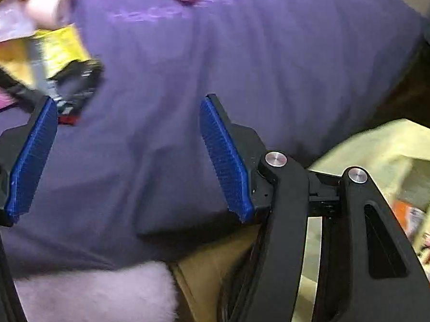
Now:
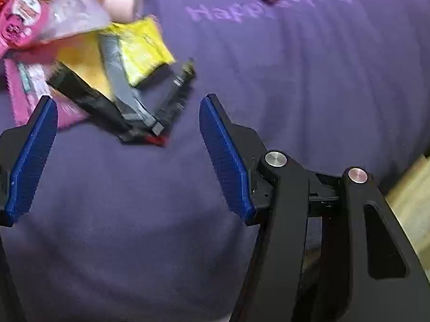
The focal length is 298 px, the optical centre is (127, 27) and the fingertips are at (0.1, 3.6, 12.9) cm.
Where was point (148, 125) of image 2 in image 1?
[60, 108]
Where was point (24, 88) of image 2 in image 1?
out of view
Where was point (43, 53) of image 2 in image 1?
out of view
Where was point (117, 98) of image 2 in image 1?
[37, 87]
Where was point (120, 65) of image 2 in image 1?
[42, 63]
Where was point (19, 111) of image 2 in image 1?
out of view
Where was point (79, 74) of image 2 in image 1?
[9, 69]
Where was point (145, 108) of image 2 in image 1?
[60, 95]
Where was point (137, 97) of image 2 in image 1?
[54, 86]
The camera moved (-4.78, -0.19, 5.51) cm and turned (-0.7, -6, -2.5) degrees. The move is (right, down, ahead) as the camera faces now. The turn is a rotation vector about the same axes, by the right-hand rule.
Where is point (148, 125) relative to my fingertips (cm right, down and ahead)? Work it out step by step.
Same point in image 1: (60, 108)
Lens distortion: too large to triangulate
Depth ~ 19.2 cm
Right of the camera ~ 1.4 cm
Down from the camera ~ 6.6 cm
From the fingertips = (right, down, depth) - fingertips = (1.4, 6.6, 19.2) - (0.1, 3.6, 12.9) = (1.3, 3.0, 6.3) cm
Is that point where the fingertips would close? no
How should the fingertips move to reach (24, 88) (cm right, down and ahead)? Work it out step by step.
Same point in image 1: out of view, so can't triangulate
Depth ~ 19.6 cm
Right of the camera ~ -7.2 cm
Down from the camera ~ 4.3 cm
From the fingertips = (right, down, depth) - fingertips = (-7.2, 4.3, 19.6) - (0.1, 3.6, 12.9) = (-7.3, 0.7, 6.7) cm
Is that point where the fingertips would close? no
